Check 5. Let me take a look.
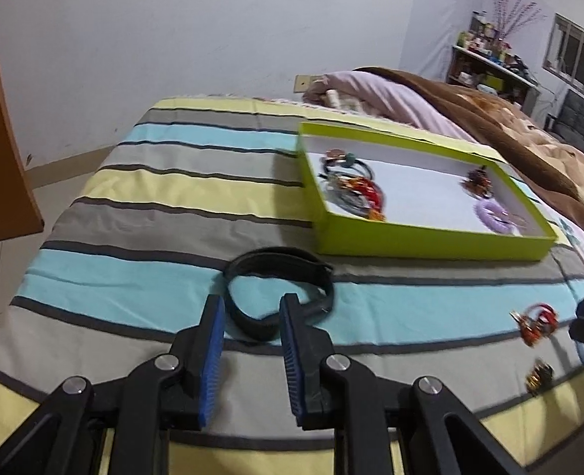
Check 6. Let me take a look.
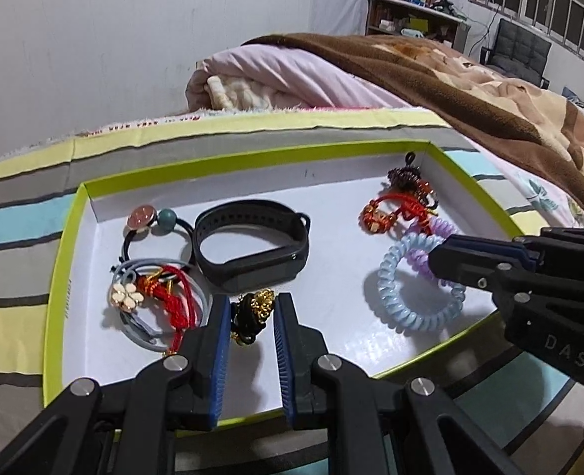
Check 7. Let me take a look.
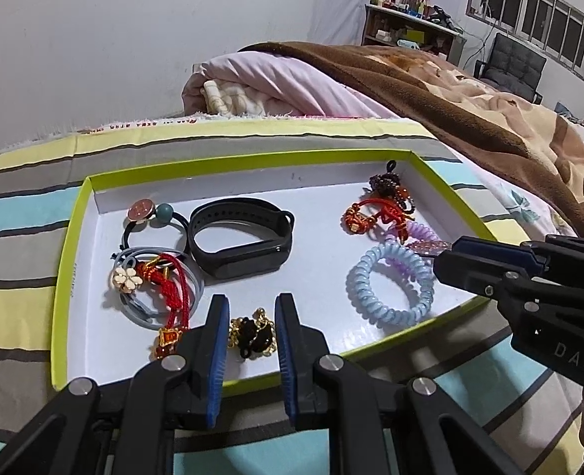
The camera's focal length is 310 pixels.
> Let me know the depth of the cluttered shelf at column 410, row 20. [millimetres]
1754 mm.
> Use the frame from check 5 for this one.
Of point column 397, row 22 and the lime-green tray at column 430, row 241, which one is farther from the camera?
Point column 397, row 22.
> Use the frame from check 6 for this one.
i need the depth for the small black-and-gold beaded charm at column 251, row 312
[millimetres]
120 mm.
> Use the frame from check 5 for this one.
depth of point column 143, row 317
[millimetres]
149 mm.
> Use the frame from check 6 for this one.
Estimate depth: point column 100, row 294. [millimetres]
143 mm.
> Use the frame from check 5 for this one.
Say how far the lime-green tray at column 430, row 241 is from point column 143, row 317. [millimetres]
194 mm.
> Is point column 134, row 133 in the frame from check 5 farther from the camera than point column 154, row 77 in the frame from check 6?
Nope.
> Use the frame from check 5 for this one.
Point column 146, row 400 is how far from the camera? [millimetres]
59 mm.
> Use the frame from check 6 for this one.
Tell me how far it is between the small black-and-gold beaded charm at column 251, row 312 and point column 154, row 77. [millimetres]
1224 mm.
